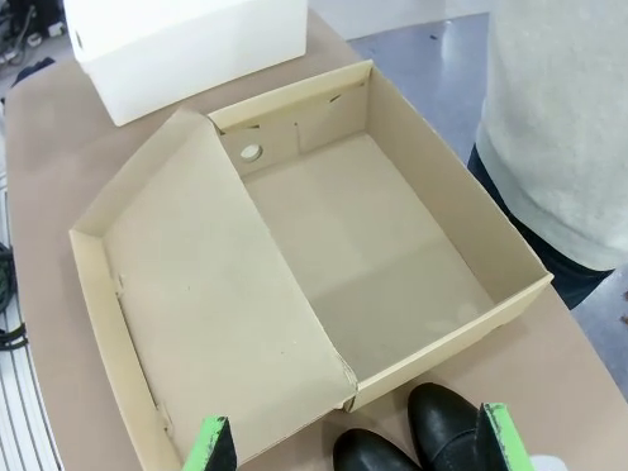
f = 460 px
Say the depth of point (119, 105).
Close to 59.5 cm.
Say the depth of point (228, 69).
Close to 62.5 cm.
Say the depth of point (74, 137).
Close to 64.5 cm.
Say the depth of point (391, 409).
Close to 41.3 cm.
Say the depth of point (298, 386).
Close to 32.5 cm.
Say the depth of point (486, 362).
Close to 42.8 cm.
